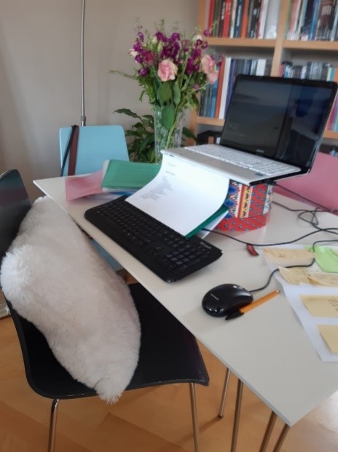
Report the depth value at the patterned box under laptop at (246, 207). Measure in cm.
131.6
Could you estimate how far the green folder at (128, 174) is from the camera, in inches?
61.8
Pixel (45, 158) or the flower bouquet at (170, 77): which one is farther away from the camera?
pixel (45, 158)
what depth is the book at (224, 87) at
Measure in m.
2.381
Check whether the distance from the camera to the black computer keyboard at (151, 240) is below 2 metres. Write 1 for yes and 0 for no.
1
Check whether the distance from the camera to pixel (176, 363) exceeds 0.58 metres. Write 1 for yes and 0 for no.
1
